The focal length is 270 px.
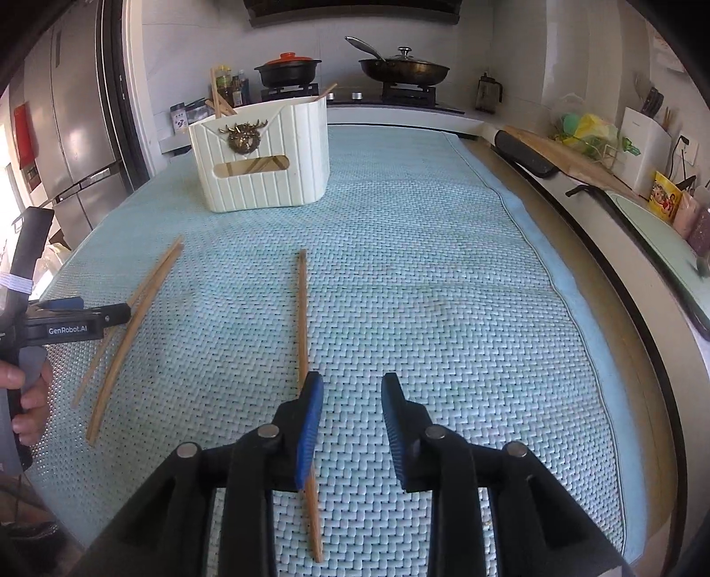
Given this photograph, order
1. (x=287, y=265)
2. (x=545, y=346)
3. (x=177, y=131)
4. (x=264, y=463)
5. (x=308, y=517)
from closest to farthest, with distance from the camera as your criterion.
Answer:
(x=264, y=463) < (x=308, y=517) < (x=545, y=346) < (x=287, y=265) < (x=177, y=131)

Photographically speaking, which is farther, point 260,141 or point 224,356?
point 260,141

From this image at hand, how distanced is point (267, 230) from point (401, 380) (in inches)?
7.82

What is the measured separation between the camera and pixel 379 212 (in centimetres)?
28.9

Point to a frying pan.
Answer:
[404, 66]

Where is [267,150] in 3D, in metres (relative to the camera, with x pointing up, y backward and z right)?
(0.170, -0.251, -0.090)

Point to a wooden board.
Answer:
(567, 160)

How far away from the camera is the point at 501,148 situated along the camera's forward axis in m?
0.47

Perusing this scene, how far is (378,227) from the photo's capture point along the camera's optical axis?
0.878ft

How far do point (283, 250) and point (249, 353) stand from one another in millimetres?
110

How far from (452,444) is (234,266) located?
0.23 meters

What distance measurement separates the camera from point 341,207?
29.9 cm

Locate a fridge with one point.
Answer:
(75,132)

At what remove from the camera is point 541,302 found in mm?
198

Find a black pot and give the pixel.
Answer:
(289, 71)

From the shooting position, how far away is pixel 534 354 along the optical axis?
165 mm

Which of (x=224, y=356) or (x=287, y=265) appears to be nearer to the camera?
(x=224, y=356)

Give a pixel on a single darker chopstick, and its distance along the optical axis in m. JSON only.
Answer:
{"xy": [303, 310], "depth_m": 0.197}

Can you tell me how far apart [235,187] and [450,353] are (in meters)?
0.29

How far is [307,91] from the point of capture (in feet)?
2.44

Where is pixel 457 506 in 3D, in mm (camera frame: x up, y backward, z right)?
(-47, -48, 25)

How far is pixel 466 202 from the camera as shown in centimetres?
31.7
